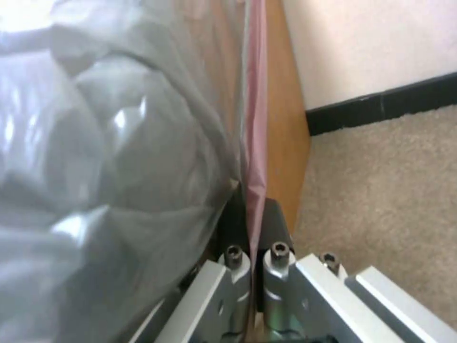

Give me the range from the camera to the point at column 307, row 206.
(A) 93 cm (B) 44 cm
(B)

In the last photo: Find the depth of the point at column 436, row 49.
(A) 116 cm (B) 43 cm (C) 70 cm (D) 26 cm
(B)

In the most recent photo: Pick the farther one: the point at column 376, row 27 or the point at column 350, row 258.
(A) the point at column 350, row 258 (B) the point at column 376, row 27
(B)

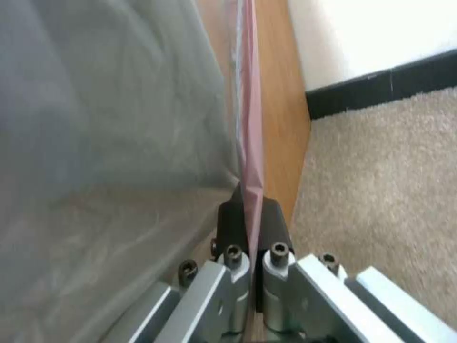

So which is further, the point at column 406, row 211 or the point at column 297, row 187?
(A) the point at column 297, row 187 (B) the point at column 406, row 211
(A)

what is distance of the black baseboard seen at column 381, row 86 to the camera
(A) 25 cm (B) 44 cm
(B)

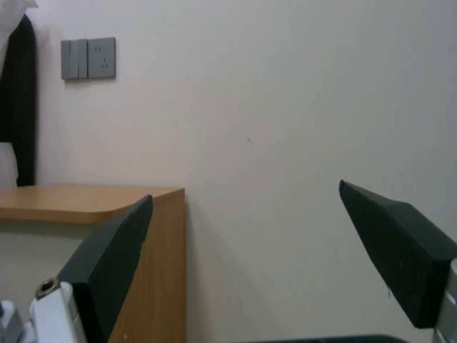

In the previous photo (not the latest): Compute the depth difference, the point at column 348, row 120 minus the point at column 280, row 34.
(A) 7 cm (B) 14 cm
(A)

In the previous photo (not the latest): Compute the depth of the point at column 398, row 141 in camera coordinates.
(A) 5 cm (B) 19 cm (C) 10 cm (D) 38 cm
(D)

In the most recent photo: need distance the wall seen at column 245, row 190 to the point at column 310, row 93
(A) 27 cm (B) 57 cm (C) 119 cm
(A)

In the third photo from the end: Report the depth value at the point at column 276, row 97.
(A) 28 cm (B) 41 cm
(B)

